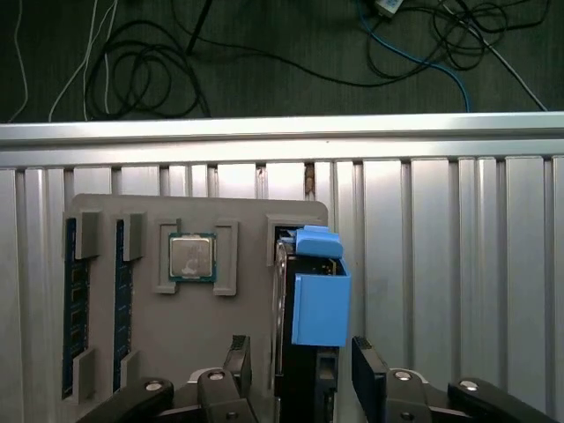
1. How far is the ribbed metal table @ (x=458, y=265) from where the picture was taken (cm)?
29.0 centimeters
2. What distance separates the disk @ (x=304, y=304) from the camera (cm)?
12.6 centimeters
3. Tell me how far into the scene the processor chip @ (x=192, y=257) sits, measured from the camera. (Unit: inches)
10.5 inches
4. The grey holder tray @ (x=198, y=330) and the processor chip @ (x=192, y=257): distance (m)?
0.062 meters
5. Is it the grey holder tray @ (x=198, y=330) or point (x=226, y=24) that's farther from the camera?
Point (x=226, y=24)
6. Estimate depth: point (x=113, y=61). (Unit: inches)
44.2 inches
